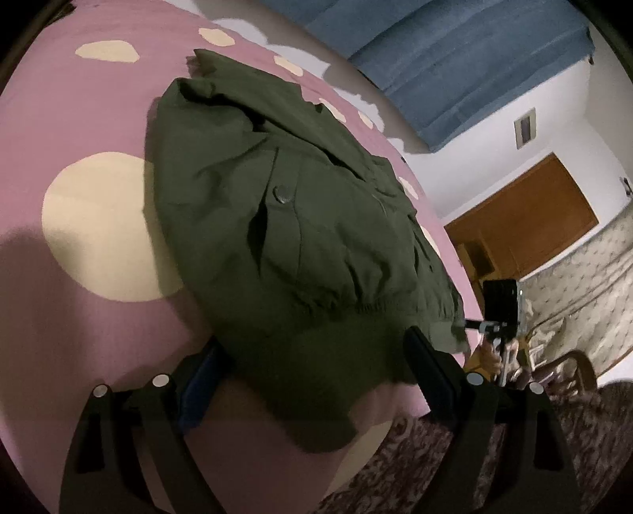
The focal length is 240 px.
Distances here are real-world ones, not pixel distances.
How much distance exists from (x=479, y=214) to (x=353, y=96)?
1798mm

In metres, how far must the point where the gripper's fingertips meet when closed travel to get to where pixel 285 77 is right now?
0.60

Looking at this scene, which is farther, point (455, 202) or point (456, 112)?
point (455, 202)

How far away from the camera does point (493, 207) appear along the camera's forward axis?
186.9 centimetres

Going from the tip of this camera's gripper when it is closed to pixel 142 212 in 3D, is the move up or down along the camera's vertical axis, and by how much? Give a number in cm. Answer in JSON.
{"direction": "up", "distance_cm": 6.4}

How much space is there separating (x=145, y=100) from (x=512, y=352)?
0.62 metres

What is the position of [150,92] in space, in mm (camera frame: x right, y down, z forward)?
(-164, -168, 147)

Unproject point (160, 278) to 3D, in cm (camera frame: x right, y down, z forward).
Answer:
(-7.9, 0.7, 10.3)

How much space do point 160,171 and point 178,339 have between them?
93 millimetres

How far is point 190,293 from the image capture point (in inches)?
4.36

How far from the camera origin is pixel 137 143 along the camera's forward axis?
0.12 metres

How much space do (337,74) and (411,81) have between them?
0.33 meters

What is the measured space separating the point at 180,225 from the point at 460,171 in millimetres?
2044

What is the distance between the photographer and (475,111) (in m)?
0.93

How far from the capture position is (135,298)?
8.9 cm

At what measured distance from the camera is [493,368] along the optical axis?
32.3 cm

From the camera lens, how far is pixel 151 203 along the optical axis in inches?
4.47

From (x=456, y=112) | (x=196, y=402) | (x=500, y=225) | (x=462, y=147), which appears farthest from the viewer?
(x=500, y=225)

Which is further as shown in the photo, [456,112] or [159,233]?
[456,112]

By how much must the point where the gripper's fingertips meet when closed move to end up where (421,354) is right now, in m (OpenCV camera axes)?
(0.047, 0.006, -0.031)

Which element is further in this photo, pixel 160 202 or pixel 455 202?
pixel 455 202

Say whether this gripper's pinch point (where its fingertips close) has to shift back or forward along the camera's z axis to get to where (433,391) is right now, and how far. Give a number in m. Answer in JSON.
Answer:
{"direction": "back", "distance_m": 0.051}

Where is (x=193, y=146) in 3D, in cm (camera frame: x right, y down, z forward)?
(-8.0, -7.5, 12.6)

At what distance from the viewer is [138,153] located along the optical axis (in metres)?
0.12

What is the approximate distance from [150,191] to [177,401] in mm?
117

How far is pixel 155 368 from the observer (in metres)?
0.08

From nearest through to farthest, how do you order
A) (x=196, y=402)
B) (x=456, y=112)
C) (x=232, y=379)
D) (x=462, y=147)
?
(x=196, y=402) → (x=232, y=379) → (x=456, y=112) → (x=462, y=147)
